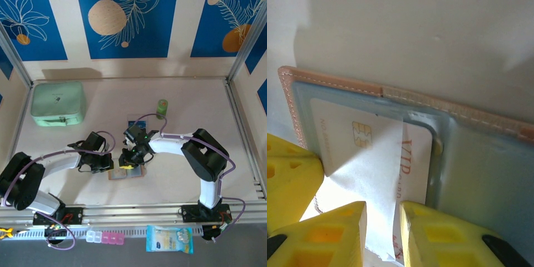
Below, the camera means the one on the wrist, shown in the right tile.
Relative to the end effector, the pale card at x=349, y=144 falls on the left.
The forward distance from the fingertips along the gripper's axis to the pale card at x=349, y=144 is 0.5 in.
